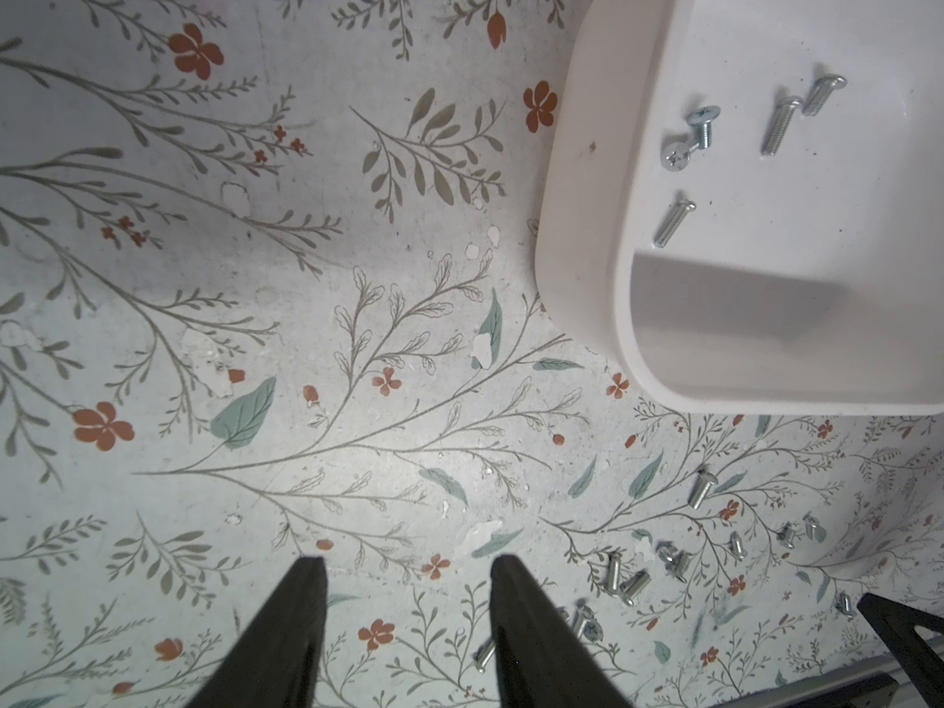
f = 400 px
How much farther forward along the gripper's pointing direction is the screw located at (830, 82) than the fingertips, in centimetres?
Answer:
15.8 cm.
For the next grasp on the screw located at (830, 82), shift left or shift right?
Answer:
Right.
